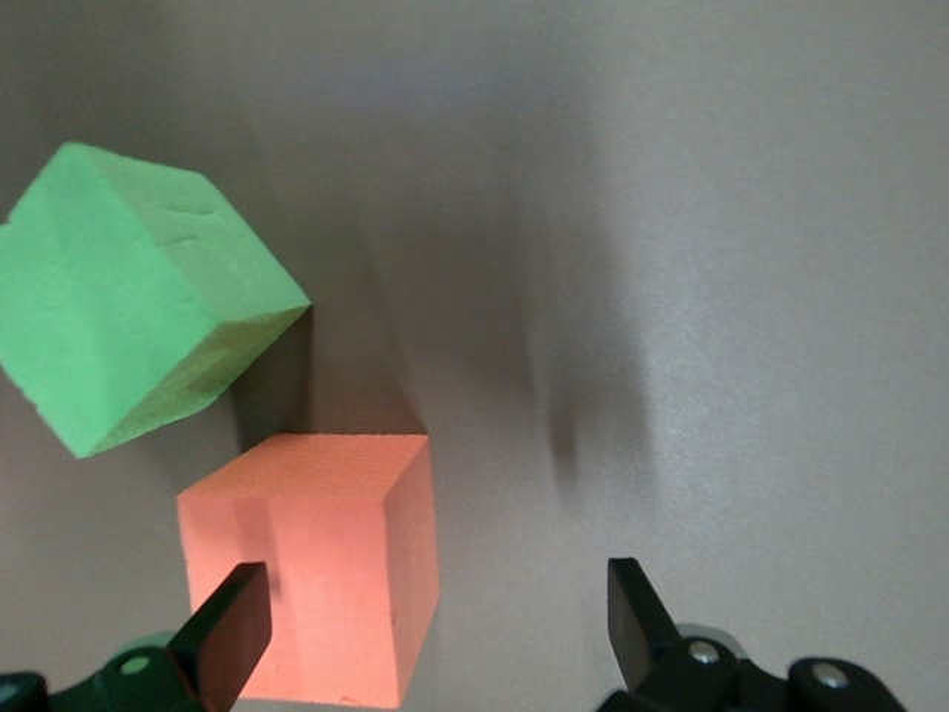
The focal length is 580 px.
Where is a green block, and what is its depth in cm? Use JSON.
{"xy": [143, 295], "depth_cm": 14.4}
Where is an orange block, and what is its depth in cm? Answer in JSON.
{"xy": [334, 511], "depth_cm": 14.7}
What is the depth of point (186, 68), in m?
0.193
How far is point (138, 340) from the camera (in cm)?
14.6
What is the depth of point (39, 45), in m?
0.198
